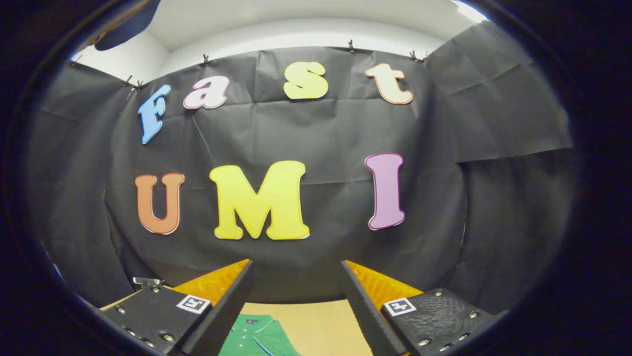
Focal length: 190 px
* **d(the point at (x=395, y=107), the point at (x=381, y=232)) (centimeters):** 60.7
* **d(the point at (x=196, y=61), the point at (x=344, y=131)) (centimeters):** 95.6
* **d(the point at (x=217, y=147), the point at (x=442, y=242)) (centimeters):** 107.8
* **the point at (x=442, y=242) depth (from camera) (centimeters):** 65.1
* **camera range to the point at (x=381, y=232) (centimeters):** 63.6
